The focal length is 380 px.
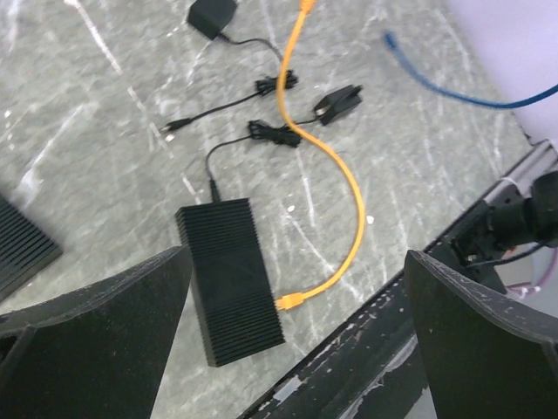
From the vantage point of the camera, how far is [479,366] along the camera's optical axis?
0.263ft

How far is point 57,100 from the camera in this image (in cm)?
34.9

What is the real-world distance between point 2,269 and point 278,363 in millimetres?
235

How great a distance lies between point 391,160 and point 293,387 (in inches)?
12.09

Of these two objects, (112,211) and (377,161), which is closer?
(112,211)

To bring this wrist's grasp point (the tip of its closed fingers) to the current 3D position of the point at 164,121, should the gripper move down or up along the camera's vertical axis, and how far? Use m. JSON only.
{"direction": "up", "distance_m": 0.105}

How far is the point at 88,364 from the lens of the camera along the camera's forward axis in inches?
3.42

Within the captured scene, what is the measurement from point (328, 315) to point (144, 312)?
309 millimetres

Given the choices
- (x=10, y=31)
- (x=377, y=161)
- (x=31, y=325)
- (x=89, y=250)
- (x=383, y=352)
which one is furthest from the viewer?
(x=377, y=161)

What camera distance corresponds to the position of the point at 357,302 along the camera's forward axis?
41.4 centimetres

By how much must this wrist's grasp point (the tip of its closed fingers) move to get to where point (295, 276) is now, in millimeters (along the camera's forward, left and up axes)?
(245, -10, -51)

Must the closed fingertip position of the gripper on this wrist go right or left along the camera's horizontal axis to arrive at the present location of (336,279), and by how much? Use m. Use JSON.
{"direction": "right", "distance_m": 0.057}

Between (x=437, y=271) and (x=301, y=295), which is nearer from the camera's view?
(x=437, y=271)

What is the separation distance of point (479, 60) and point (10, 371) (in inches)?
30.97

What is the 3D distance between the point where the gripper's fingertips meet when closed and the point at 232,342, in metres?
0.204

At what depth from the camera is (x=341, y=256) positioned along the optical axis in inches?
16.65

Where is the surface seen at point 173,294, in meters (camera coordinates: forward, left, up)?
(0.136, 0.037, -0.030)

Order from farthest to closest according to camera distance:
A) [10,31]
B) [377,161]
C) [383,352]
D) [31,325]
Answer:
[377,161] > [383,352] > [10,31] > [31,325]

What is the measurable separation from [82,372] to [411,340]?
41.0cm

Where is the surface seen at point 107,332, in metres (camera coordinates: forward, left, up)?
(0.094, 0.041, -0.030)

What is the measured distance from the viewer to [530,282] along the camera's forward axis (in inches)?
21.21

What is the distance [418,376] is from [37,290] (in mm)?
383

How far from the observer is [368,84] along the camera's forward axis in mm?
521

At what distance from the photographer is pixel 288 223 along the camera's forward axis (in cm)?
40.8

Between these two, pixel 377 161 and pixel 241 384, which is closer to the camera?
pixel 241 384

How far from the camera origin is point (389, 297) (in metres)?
0.432

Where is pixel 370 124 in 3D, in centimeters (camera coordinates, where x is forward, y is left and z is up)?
(50.1, -12.5, 11.5)
